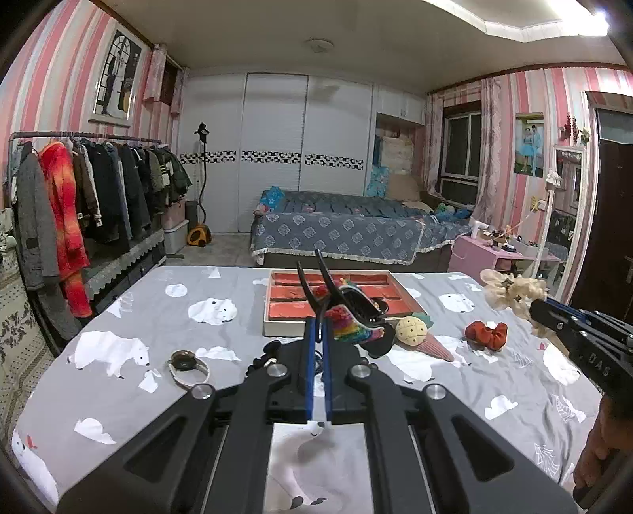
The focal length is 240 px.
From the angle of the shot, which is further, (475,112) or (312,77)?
(312,77)

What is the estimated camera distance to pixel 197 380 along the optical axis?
0.980 feet

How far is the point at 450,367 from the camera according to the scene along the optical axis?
0.351 meters

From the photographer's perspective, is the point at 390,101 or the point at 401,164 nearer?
the point at 390,101

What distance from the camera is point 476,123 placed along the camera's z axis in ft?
7.771

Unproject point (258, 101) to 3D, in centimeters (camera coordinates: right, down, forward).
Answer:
(-84.2, -230.2, 293.3)

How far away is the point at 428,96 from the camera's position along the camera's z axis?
3.015 meters

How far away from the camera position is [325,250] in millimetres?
1751

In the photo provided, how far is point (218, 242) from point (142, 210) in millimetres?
1671

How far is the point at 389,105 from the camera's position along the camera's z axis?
3169 mm

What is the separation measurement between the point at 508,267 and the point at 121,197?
3136 mm

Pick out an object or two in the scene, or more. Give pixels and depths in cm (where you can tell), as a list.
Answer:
- bangle [188,366]
- table [117,383]
- pineapple plush [412,330]: 40.2 cm

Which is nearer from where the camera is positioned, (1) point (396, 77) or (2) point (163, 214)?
(2) point (163, 214)

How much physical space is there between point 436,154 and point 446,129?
21.12 inches

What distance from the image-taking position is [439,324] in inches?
18.80

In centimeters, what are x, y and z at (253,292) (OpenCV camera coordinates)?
(-15.3, 7.8, 56.7)

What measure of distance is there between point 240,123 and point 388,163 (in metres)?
2.387

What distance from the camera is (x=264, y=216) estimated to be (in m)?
1.608
